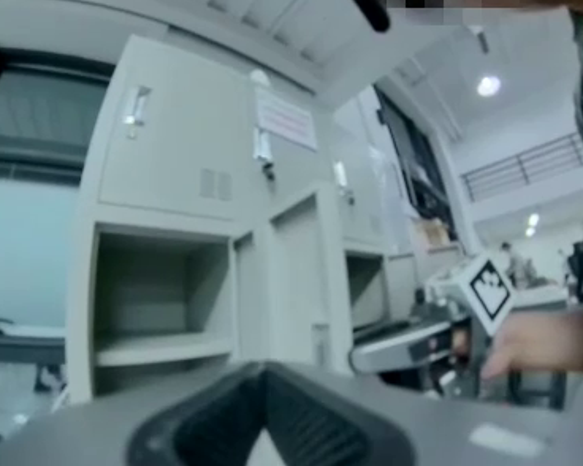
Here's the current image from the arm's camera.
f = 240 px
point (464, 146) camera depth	5569 mm
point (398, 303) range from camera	775 mm
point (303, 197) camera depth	316 mm
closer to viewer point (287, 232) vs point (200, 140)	point (287, 232)
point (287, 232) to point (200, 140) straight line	281 mm
